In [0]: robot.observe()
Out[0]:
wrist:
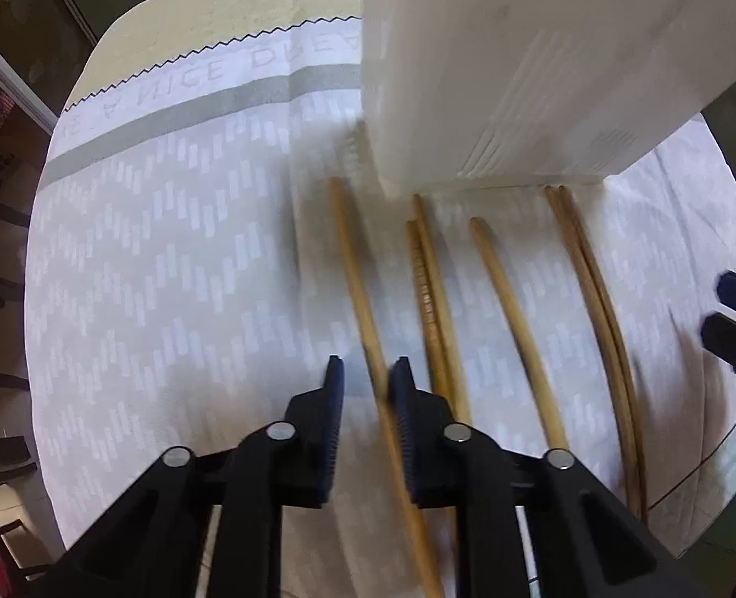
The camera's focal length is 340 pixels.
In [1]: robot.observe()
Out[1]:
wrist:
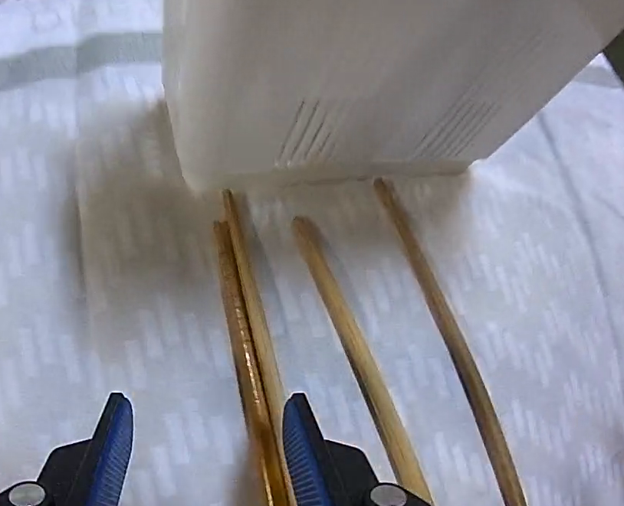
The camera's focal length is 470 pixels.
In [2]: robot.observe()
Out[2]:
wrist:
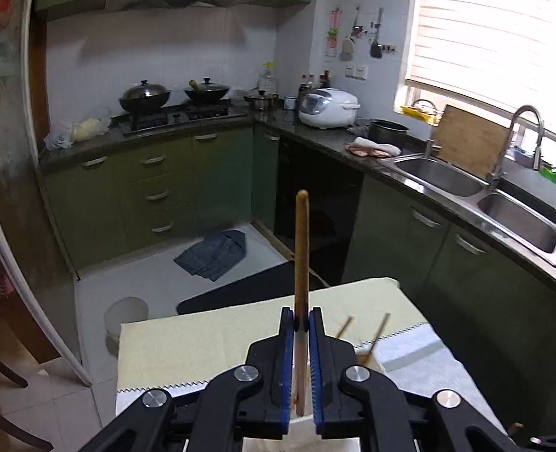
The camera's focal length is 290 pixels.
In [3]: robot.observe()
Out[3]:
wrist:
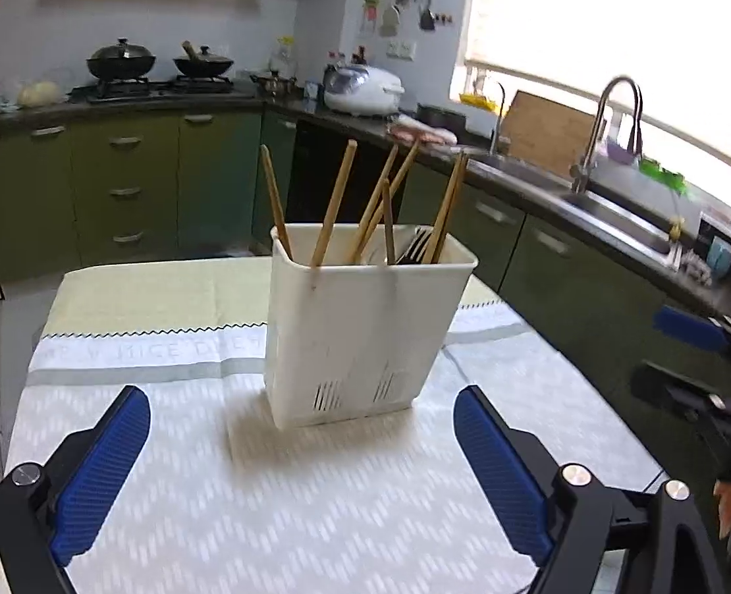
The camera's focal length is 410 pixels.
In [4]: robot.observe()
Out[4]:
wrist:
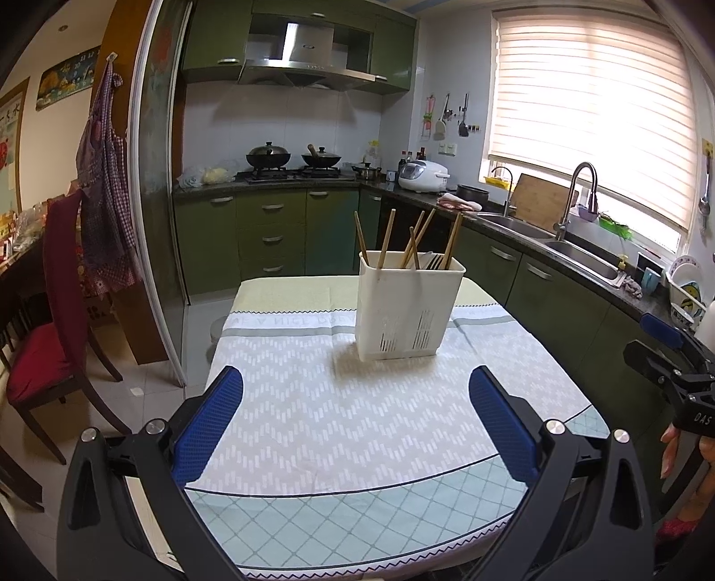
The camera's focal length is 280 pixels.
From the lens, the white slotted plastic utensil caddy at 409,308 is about 14.6 inches away.
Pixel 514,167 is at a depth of 54.4 inches.
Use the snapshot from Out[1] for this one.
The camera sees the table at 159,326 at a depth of 5.7 inches.
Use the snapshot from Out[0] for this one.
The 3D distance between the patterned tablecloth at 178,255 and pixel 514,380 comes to 6.2 inches.
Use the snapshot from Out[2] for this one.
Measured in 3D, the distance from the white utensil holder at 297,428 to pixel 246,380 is 9.5 inches.
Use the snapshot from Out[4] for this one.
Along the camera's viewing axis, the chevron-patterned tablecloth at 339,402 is 13.5 inches out.
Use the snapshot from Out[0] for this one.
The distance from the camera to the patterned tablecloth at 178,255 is 5.3 inches.
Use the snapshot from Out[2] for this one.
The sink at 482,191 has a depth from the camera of 38.3 inches.
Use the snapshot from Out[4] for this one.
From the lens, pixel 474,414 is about 12.9 inches away.
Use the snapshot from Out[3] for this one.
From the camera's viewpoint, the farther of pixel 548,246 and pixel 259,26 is pixel 259,26.
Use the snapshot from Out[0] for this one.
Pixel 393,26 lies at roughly 2.3 inches from the camera.
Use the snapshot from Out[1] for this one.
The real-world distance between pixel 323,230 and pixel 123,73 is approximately 4.2 inches.
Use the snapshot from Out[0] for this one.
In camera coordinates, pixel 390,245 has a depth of 5.5 inches.
